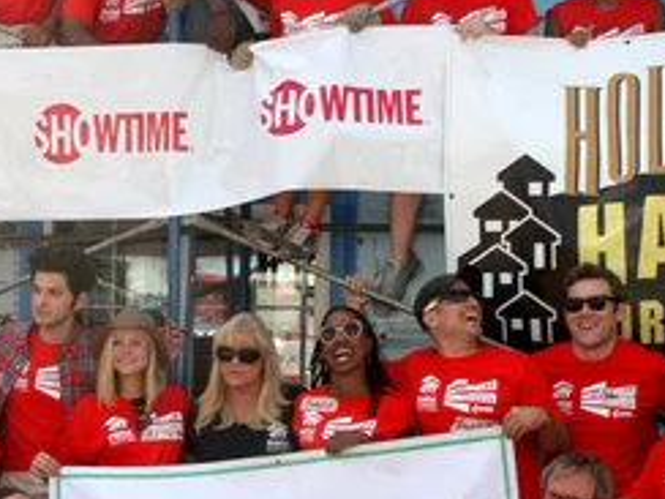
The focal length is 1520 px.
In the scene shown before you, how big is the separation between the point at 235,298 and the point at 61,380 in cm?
178

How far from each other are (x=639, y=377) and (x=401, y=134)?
1.38 meters

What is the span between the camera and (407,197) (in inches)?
251

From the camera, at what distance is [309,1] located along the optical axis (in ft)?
21.5

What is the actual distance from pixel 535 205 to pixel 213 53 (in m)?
1.47

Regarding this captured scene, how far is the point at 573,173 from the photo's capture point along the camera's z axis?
5.89 metres

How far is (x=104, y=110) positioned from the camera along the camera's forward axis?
6304mm

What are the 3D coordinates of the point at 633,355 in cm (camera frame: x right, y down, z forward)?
(109, 38, 547)

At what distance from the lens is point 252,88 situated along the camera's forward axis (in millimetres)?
6164

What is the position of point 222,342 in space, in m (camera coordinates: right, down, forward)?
(-0.41, 0.35, 5.66)

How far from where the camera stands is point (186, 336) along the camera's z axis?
637 cm

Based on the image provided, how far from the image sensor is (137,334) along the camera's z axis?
18.7ft

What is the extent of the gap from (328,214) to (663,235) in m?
2.25

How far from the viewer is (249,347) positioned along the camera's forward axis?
18.5 ft

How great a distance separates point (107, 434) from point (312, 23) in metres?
1.97

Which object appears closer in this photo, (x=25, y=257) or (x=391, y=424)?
(x=391, y=424)

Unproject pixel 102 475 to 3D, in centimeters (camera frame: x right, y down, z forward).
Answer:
(-84, 83, 553)

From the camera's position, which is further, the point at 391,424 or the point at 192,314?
the point at 192,314

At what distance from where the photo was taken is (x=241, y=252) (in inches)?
300

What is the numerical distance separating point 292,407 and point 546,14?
2473 millimetres

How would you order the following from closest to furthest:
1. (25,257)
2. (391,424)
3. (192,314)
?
(391,424) → (192,314) → (25,257)

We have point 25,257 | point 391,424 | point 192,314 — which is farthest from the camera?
point 25,257
